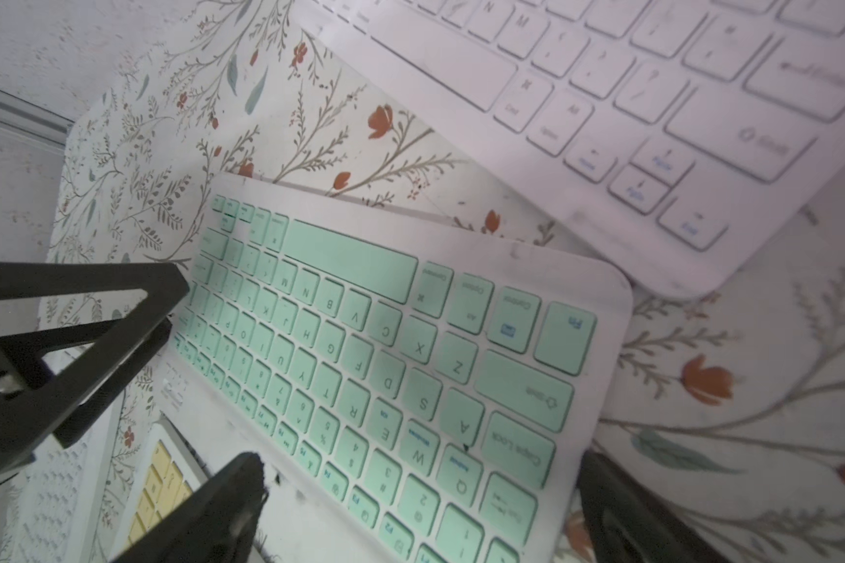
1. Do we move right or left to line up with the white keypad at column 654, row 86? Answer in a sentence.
Relative to the end effector, the white keypad at column 654, row 86 falls on the right.
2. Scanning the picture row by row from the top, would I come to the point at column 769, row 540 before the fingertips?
No.
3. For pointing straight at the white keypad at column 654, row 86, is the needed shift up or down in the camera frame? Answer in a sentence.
In the camera picture, the vertical way to aim at the white keypad at column 654, row 86 is up.
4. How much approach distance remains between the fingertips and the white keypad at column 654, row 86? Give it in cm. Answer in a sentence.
The white keypad at column 654, row 86 lies ahead of the gripper tips, along the gripper axis, by 5.6 cm.
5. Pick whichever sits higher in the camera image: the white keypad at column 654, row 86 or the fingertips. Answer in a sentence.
In the camera image, the white keypad at column 654, row 86 appears higher than the fingertips.
